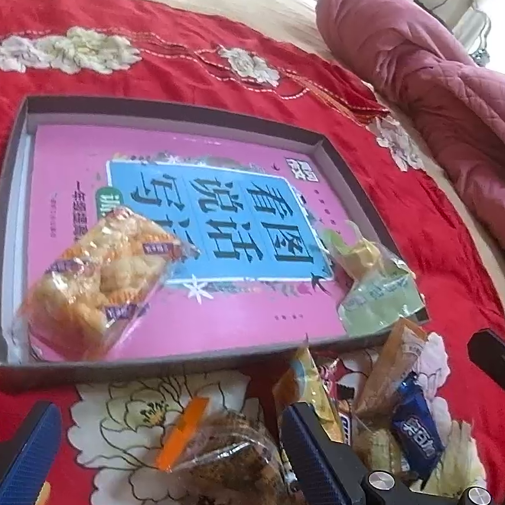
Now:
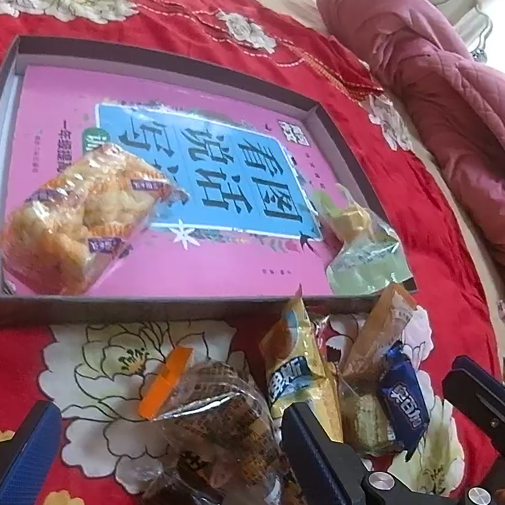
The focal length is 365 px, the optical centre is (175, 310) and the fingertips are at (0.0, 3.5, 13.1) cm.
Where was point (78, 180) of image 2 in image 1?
[93, 248]
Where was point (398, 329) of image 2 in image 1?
[409, 362]
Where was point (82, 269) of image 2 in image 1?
[101, 335]
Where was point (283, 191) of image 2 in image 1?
[293, 233]
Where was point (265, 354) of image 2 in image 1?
[276, 401]
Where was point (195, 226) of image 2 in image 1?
[208, 279]
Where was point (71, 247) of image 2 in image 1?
[90, 315]
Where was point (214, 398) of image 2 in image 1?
[225, 448]
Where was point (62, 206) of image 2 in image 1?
[80, 276]
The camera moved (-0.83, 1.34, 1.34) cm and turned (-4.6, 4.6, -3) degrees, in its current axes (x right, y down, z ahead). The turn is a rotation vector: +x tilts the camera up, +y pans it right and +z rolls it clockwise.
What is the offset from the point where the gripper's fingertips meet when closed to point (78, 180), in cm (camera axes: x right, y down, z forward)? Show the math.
Same point in image 1: (93, 248)
Lens distortion: too large to triangulate
Depth by eye ≈ 16.3 cm
Right of the camera ≈ -4.6 cm
Down from the camera ≈ -6.3 cm
From the fingertips = (right, down, depth) - fingertips = (-4.6, -6.3, 16.3) - (0.0, 3.5, 13.1) = (-4.6, -9.8, 3.2) cm
Would the fingertips close on that exact spot? no
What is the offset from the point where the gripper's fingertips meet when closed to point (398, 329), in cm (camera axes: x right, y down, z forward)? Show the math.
Same point in image 1: (409, 362)
Lens distortion: too large to triangulate
Depth by eye ≈ 20.8 cm
Right of the camera ≈ 14.7 cm
Down from the camera ≈ 1.2 cm
From the fingertips = (right, down, depth) - fingertips = (14.7, 1.2, 20.8) - (0.0, 3.5, 13.1) = (14.7, -2.3, 7.7) cm
Would the fingertips close on that exact spot? no
